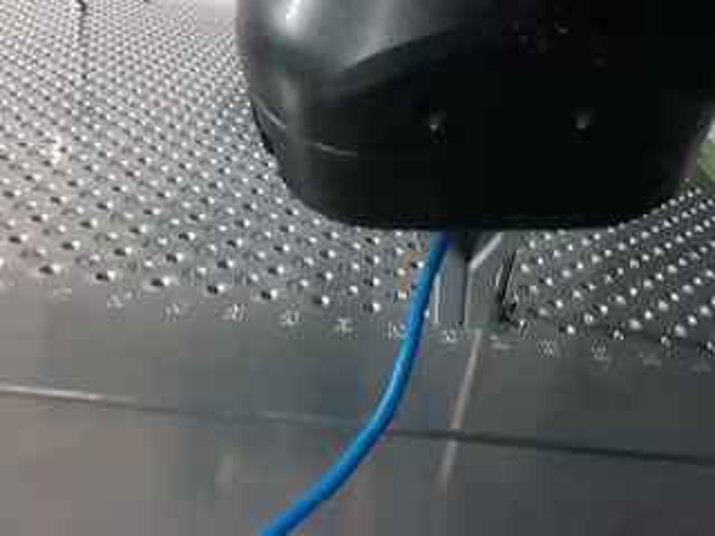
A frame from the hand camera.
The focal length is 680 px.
> Which is closer to the camera if you compare point 25,244 and point 184,450? Answer in a sentence.
Point 184,450 is closer to the camera.
> What distance separates point 264,490 from the camera? In inches, please. Answer in a sentence.
It's roughly 7.0 inches from the lens.
> depth of point 566,351
In inches, please. Tell me briefly.
10.0 inches, roughly.
> Give me the range from the camera to point 658,371. In inches, please. Tell me briefly.
Depth: 9.8 inches.
> Need depth of point 119,336 from the camera. In inches, please. Tell me briefly.
Close to 9.0 inches.
> I need the actual distance from point 566,351 to point 658,371, not the on-screen one. In inches, please. Tell me briefly.
About 1.4 inches apart.
